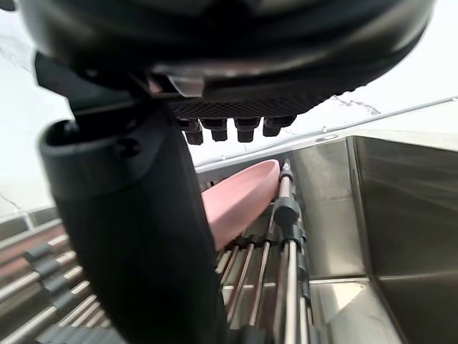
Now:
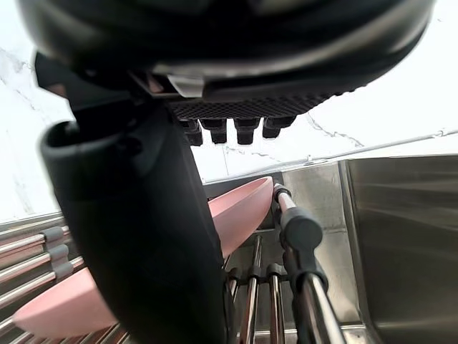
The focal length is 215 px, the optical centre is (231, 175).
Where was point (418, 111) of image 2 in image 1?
[438, 73]
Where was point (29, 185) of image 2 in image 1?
hidden
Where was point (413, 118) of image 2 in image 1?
[433, 81]
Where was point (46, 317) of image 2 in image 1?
hidden
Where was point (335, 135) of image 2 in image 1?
[351, 103]
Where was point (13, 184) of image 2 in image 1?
hidden
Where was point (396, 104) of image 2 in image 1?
[416, 68]
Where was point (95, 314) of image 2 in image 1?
hidden
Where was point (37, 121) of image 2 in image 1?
hidden
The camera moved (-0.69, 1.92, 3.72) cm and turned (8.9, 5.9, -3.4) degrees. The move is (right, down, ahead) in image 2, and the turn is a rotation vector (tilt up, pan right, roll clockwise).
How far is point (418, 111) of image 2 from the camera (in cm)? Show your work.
Same point in image 1: (438, 73)
Lens distortion: too large to triangulate
Depth ~ 36.2 cm
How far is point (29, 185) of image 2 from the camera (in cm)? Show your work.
Same point in image 1: hidden, so can't triangulate
Depth ~ 51.0 cm
